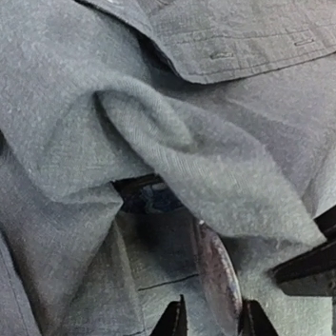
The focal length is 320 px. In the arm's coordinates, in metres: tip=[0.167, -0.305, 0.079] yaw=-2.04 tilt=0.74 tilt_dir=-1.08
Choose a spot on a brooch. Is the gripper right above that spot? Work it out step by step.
Brooch: pixel (220, 275)
Where the gripper would land: (214, 314)
Error right in the picture ≈ 0.000 m
Error up in the picture ≈ 0.013 m
Picture right, in the arm's axes = (cos(yaw), sin(yaw)) = (cos(-2.04), sin(-2.04)) = (-0.452, -0.892)
Picture up, in the arm's axes = (-sin(yaw), cos(yaw)) = (0.892, -0.452)
Move = error right * picture right + error up * picture up = 0.000 * (-0.452, -0.892) + 0.013 * (0.892, -0.452) = (0.012, -0.006) m
New position = tip + move = (0.167, -0.305) + (0.012, -0.006) = (0.179, -0.311) m
Length of the move = sqrt(0.012^2 + (-0.006)^2) = 0.013 m
Lined up (within 0.02 m)? 0.013 < 0.02, so yes
